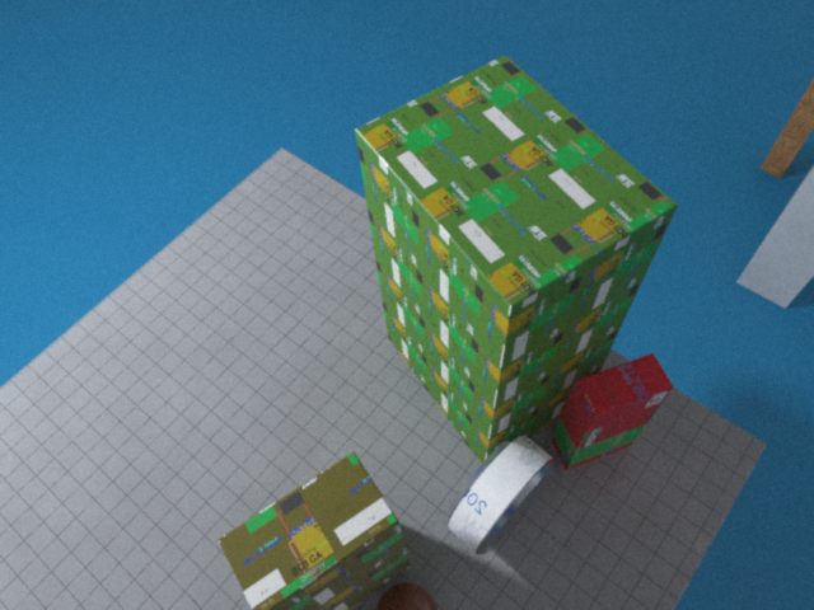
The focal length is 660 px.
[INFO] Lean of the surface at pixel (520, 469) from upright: 75 degrees
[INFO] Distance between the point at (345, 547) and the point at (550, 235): 20cm
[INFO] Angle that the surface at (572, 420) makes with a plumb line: 0 degrees
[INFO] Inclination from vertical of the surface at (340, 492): 90 degrees
